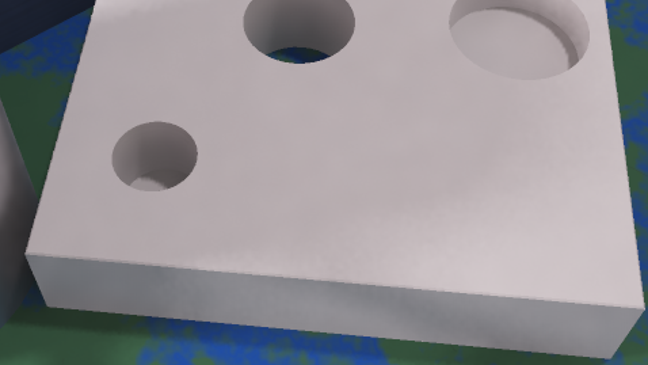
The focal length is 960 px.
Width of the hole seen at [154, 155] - 1 in
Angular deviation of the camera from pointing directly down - 34 degrees
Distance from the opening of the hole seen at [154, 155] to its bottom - 1 in
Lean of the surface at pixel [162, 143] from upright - 0 degrees
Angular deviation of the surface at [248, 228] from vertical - 90 degrees
